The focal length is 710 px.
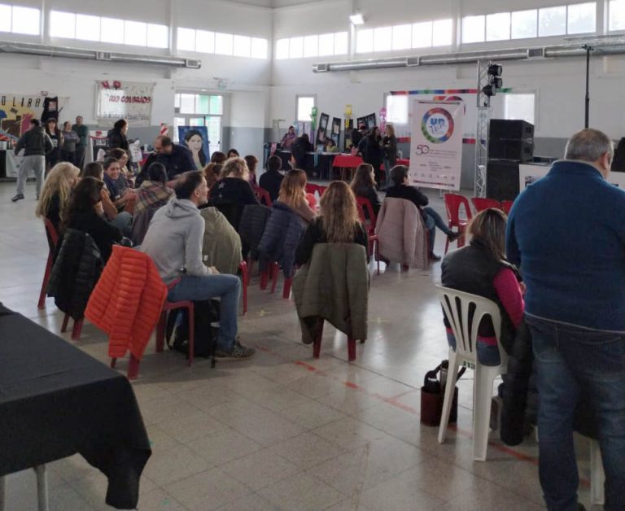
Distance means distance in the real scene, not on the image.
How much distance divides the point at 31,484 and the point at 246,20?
18957 mm

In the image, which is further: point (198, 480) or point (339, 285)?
point (339, 285)

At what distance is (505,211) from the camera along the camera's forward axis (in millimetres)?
7211

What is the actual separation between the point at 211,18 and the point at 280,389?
17241 millimetres

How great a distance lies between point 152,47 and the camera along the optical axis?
60.7ft

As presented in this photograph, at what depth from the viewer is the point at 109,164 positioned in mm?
6531

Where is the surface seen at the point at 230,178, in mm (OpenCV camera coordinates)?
(-702, -660, 6102)

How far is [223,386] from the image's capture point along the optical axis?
400 cm

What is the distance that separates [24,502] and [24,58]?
15698mm

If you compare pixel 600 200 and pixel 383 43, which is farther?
pixel 383 43

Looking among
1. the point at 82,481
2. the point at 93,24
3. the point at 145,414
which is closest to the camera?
the point at 82,481

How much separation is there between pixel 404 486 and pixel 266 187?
501 centimetres

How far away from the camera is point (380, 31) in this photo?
1812cm

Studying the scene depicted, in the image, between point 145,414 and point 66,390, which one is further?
point 145,414

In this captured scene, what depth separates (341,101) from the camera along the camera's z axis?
62.6 ft

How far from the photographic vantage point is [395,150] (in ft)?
51.7

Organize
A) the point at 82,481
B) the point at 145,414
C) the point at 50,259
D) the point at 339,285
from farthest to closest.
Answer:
the point at 50,259
the point at 339,285
the point at 145,414
the point at 82,481

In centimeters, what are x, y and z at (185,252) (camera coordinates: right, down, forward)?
(-75, -2, 418)

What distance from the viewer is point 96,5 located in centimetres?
1727

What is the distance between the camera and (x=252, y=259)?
6.46 m

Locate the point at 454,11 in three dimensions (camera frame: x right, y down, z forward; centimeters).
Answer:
(325, -559, 1630)

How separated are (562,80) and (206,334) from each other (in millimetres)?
12347

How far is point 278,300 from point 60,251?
196cm
